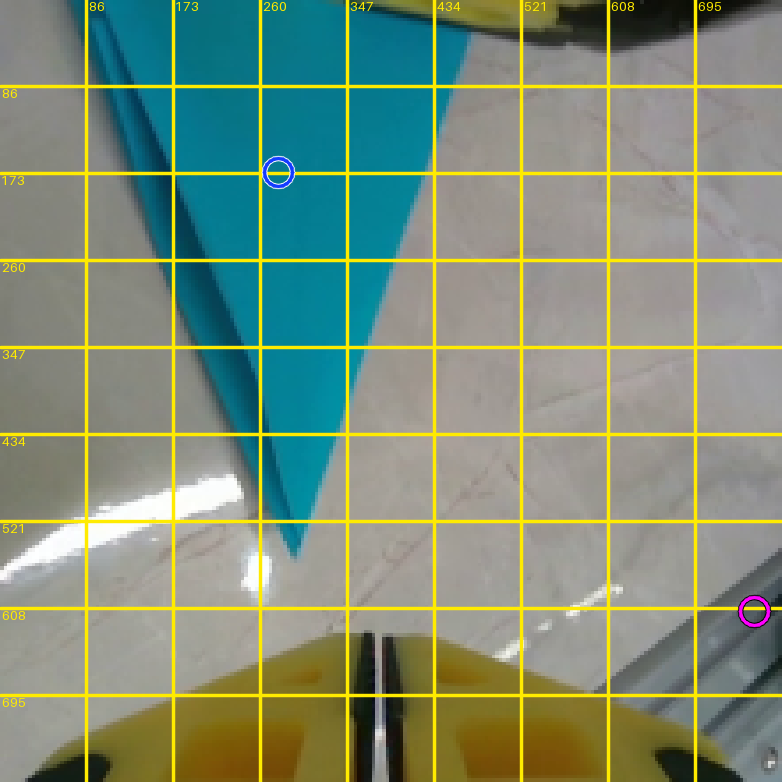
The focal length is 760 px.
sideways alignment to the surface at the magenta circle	14.7 centimeters right
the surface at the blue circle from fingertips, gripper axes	1.7 centimeters left, then 4.8 centimeters up, then 6.5 centimeters forward
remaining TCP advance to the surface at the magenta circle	15.4 centimeters
